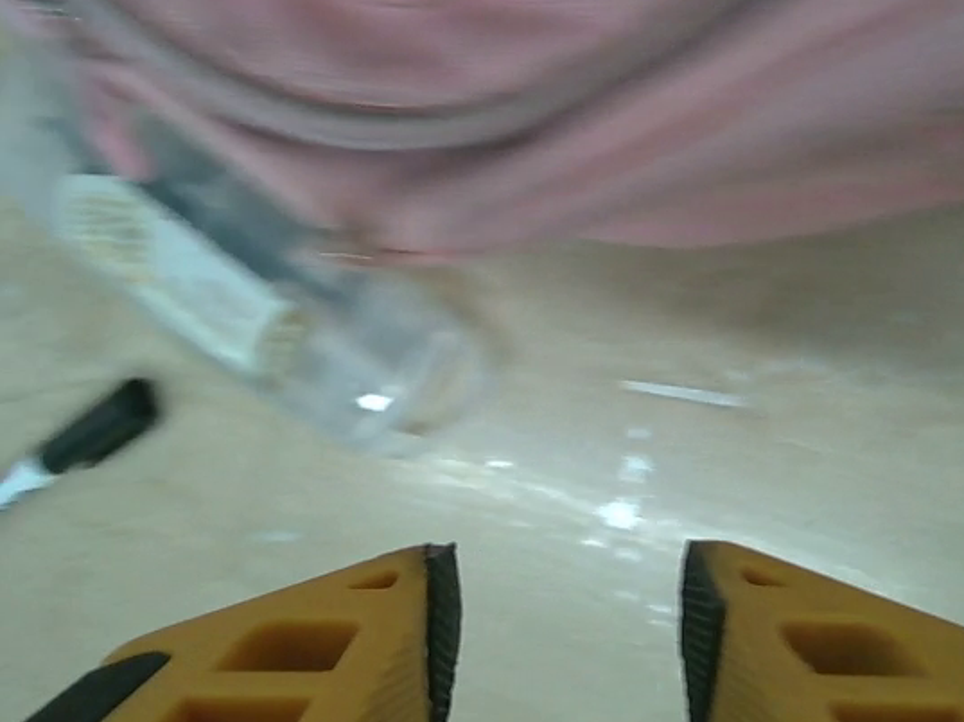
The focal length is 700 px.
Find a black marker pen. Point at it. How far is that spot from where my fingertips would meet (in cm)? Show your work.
Where the fingertips would meet: pixel (581, 589), depth ≈ 9.4 cm
Black marker pen: pixel (96, 426), depth ≈ 19.5 cm
Ahead = object depth - fingertip depth = 19.5 - 9.4 = 10.1 cm
Right of the fingertips ≈ -13.5 cm
Down from the fingertips ≈ -0.7 cm
Total distance = √(ahead² + right² + down²) = √(10.1² + (-13.5)² + (-0.7)²) = 16.9 cm
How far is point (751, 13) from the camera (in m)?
0.137
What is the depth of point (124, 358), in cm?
19.4
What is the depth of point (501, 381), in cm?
16.5
